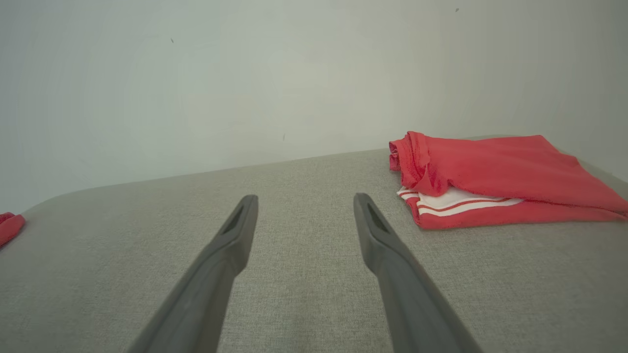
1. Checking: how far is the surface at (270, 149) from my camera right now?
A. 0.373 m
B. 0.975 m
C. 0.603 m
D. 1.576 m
C
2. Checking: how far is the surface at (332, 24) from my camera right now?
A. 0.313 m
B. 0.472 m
B
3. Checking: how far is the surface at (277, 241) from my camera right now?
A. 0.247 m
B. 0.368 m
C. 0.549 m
A
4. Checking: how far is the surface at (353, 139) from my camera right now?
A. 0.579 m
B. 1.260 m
A
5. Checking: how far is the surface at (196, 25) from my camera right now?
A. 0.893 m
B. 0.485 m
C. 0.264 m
B
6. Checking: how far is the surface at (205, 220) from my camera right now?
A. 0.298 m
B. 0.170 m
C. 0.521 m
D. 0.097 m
A
